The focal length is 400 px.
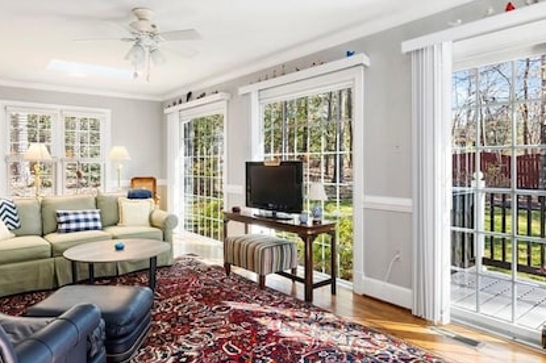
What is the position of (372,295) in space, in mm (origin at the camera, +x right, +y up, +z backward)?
(919, -1058, -3835)

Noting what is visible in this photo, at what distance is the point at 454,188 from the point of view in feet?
11.2

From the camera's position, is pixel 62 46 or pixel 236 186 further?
pixel 236 186

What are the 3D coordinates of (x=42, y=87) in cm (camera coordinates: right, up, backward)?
(-364, 149, -604)

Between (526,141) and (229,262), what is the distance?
9.41ft

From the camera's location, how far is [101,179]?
6.78 metres

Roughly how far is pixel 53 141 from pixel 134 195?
2195 mm

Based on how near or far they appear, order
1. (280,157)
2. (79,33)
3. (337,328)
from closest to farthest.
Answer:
(337,328)
(79,33)
(280,157)

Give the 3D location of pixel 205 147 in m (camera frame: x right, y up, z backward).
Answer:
(-1.08, 0.54, -6.28)

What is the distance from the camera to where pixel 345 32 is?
393 cm

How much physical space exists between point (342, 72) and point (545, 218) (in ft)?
6.82

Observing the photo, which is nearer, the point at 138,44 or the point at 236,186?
the point at 138,44

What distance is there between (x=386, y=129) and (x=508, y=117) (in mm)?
944

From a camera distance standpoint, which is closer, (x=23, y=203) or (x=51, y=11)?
(x=51, y=11)

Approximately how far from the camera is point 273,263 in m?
3.85

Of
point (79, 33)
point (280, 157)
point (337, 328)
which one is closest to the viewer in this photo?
point (337, 328)

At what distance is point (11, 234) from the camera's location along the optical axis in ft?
13.2

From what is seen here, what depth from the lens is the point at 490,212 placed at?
3.20 metres

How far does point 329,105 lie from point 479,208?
5.85ft

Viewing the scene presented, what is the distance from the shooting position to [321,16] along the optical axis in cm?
357

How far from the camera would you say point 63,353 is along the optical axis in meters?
1.56

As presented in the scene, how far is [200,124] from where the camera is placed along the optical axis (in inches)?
253

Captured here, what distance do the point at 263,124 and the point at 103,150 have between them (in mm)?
3287
